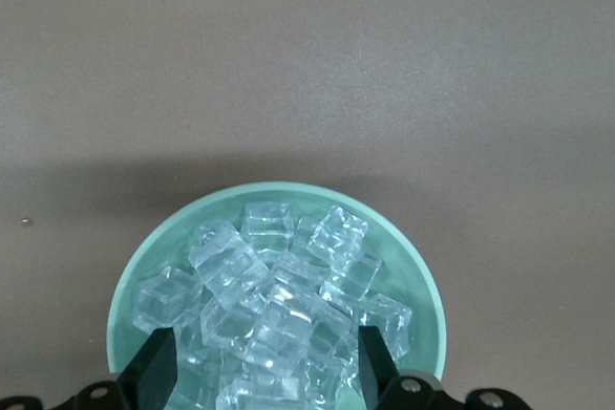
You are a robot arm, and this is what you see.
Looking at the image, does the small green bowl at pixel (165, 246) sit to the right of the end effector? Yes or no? No
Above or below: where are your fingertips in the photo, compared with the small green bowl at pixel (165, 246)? Below
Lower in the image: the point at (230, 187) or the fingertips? The fingertips
